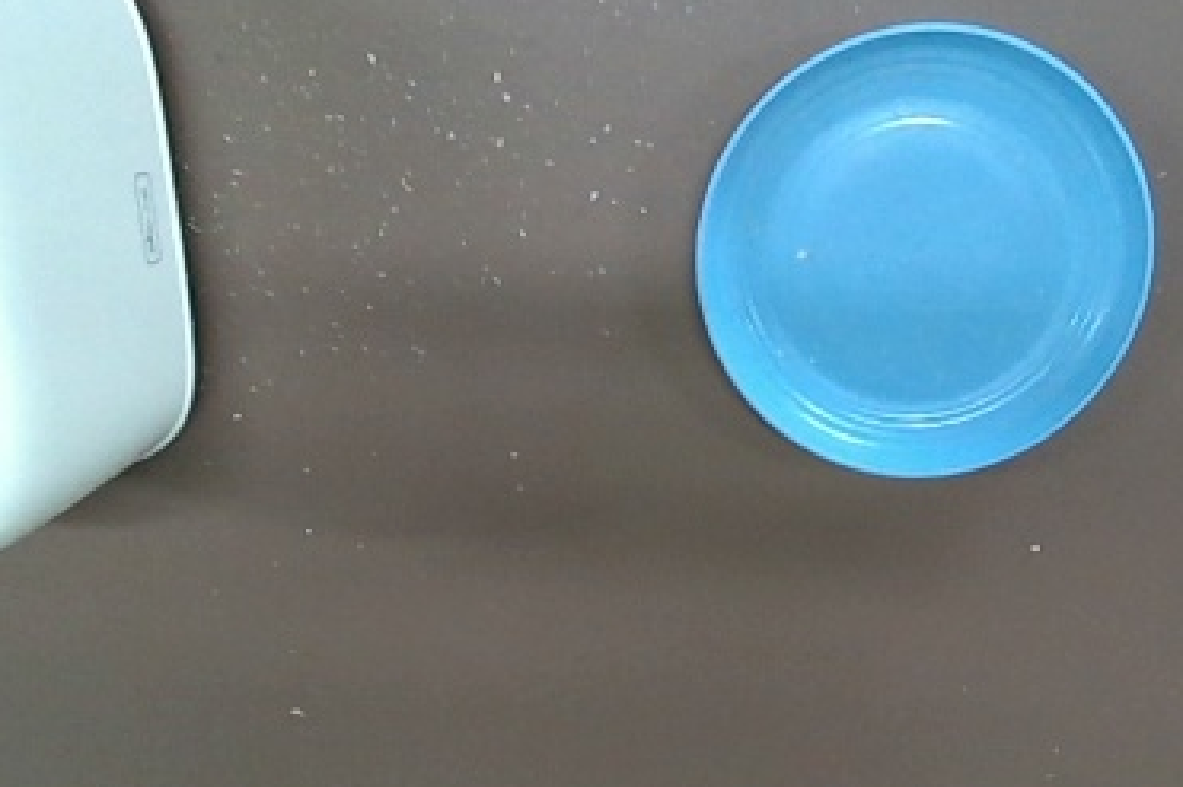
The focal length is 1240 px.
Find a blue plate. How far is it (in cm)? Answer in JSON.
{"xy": [926, 250], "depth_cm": 55.0}
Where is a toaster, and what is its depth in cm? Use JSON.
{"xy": [7, 202], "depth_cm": 40.8}
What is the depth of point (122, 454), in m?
0.511
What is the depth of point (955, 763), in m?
0.643
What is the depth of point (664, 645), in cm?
62.0
